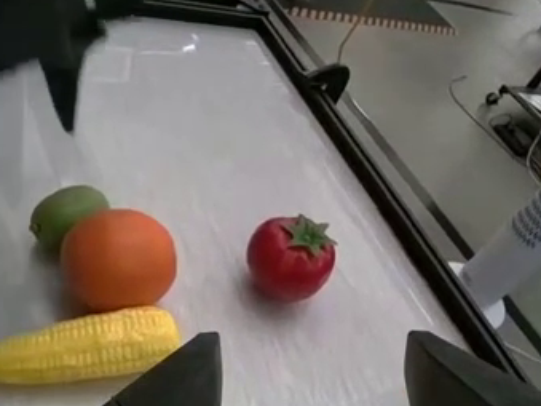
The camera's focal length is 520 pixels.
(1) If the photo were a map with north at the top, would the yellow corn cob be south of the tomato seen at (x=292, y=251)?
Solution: Yes.
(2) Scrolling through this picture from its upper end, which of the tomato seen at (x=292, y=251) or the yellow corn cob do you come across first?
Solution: The tomato.
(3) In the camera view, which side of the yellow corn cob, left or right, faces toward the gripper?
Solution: Right.
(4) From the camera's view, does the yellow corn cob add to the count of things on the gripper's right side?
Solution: No.
